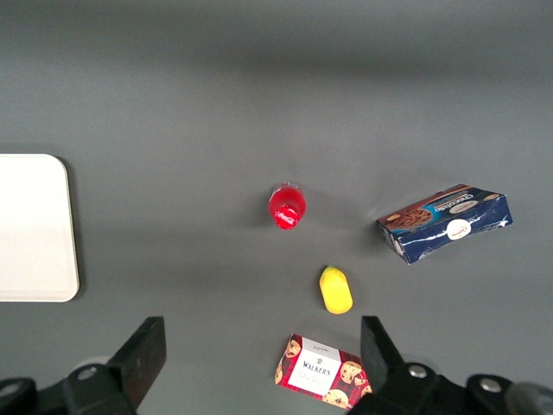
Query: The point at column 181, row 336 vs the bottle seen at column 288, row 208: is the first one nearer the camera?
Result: no
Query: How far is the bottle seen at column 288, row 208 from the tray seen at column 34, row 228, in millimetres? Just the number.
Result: 489
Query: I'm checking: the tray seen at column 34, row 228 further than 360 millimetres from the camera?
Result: yes
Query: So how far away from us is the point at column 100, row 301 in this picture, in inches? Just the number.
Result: 24.0
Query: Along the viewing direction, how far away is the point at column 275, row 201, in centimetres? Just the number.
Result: 44.0
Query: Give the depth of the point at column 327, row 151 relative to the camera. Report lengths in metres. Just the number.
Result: 0.556
